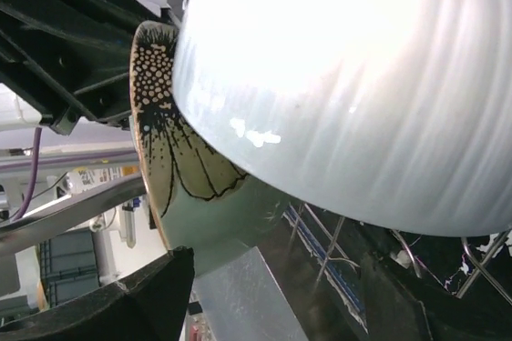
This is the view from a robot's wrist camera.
fingertip distance (the white ribbed bowl @ (389, 96)): 8.9 centimeters.
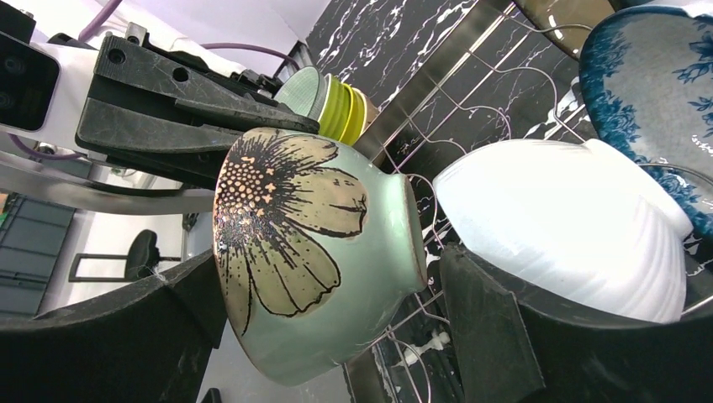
fingertip distance (the pale green flower-painted bowl @ (320, 253)): 2.6 centimeters.
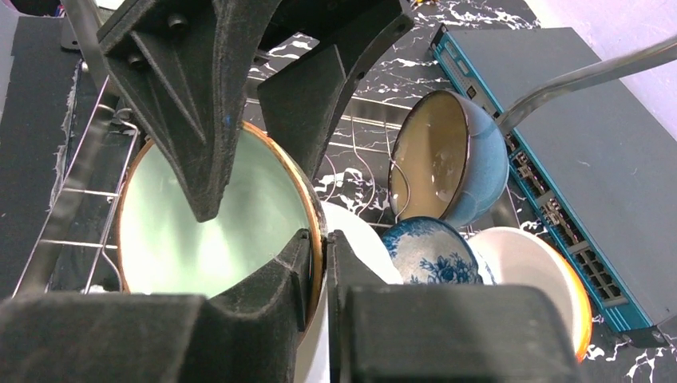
fingertip distance (the blue bowl @ (449, 153)): 22.0 centimeters.
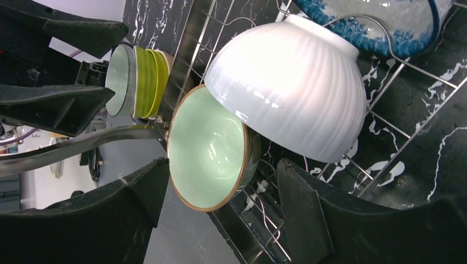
fingertip distance (the white bowl @ (282, 79)): 6.2 centimeters.
